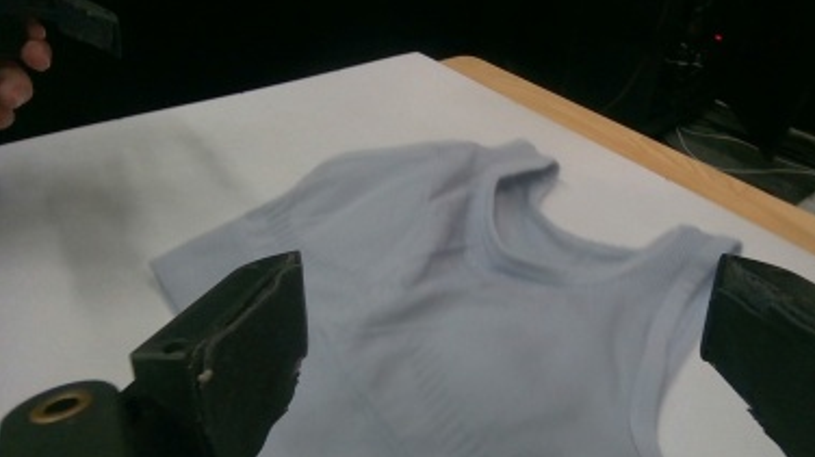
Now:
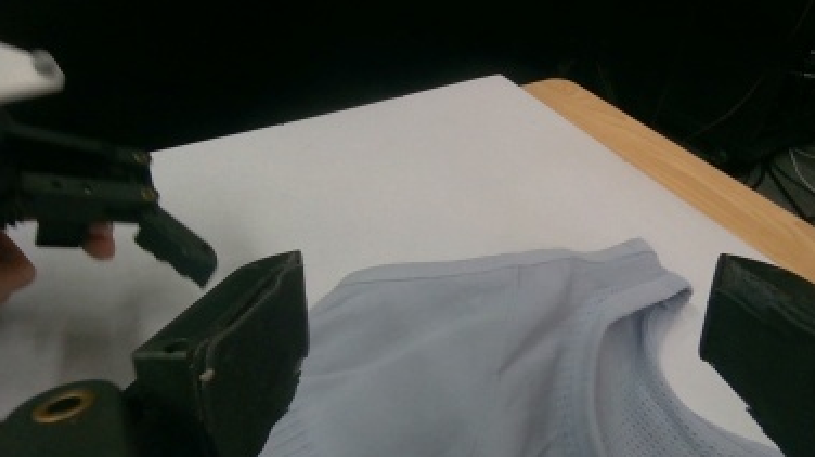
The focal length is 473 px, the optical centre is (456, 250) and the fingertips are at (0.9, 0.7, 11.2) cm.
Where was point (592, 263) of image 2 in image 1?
[488, 150]
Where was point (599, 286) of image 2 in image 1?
[492, 161]
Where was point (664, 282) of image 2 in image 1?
[539, 160]
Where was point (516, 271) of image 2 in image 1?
[436, 149]
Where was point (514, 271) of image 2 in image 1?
[434, 148]
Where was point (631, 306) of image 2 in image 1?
[513, 169]
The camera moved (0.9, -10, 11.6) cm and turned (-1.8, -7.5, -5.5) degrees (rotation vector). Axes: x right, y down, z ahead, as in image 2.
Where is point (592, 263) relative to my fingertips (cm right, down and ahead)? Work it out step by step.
Same point in image 1: (488, 150)
Lens distortion: small
Corrected for the turn = (488, 150) rotated by (1.8, 7.5, 5.5) degrees = (562, 139)
Parallax in y = 139 - 263 = -124 px
Pixels from centre = 139 - 250 = -111 px
Depth = (focal length · move down - pixels from centre · move ahead) / parallax = (473 · (-10) - (-111) · 11.6) / (-124) = (-4730 - (-1287.6)) / (-124) = -3442.4 / (-124) = 27.8 cm
Right of the camera = (x - centre x) · depth / focal length = (592 - 456) · 27.8 / 473 = 8.0 cm
Down from the camera = (y - centre y) · depth / focal length = (263 - 250) · 27.8 / 473 = 0.8 cm
From the fingertips = (right, down, depth) - fingertips = (8.0, 0.8, 27.8) - (0.9, 0.7, 11.2) = (7.1, 0.1, 16.6) cm
Between the fingers? no
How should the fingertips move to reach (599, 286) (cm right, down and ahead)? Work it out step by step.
Same point in image 1: (492, 161)
Lens distortion: small
Corrected for the turn = (492, 161) rotated by (1.8, 7.5, 5.5) degrees = (565, 151)
Parallax in y = 151 - 286 = -135 px
Pixels from centre = 151 - 250 = -99 px
Depth = (focal length · move down - pixels from centre · move ahead) / parallax = (473 · (-10) - (-99) · 11.6) / (-135) = (-4730 - (-1148.4)) / (-135) = -3581.6 / (-135) = 26.5 cm
Right of the camera = (x - centre x) · depth / focal length = (599 - 456) · 26.5 / 473 = 8.0 cm
Down from the camera = (y - centre y) · depth / focal length = (286 - 250) · 26.5 / 473 = 2.0 cm
From the fingertips = (right, down, depth) - fingertips = (8.0, 2.0, 26.5) - (0.9, 0.7, 11.2) = (7.1, 1.3, 15.3) cm
Between the fingers? no
